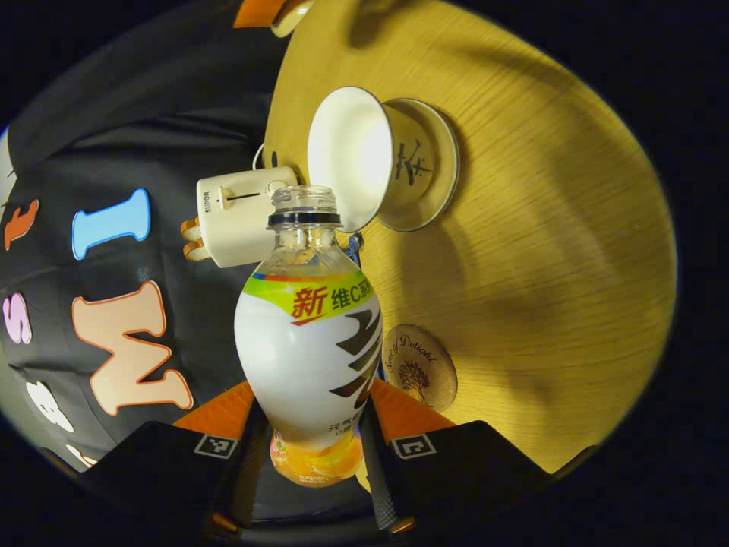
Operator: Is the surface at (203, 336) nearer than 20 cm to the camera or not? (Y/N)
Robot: N
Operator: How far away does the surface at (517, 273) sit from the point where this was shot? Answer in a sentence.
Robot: From the lens, the surface at (517, 273) is about 11.9 cm away.
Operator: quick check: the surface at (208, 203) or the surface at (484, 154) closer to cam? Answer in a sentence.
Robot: In the depth comparison of the surface at (208, 203) and the surface at (484, 154), the closer one is the surface at (484, 154).
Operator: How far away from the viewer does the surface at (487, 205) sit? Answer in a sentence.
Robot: The surface at (487, 205) has a depth from the camera of 12.5 cm.
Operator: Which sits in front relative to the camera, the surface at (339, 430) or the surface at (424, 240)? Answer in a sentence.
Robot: Between the surface at (424, 240) and the surface at (339, 430), the nearer to the camera turns out to be the surface at (339, 430).
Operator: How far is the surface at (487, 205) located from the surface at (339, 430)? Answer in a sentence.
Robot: The Euclidean distance from the surface at (487, 205) to the surface at (339, 430) measures 15.4 cm.
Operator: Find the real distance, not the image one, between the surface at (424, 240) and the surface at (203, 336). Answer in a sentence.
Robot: The real-world distance between the surface at (424, 240) and the surface at (203, 336) is approximately 57.0 cm.
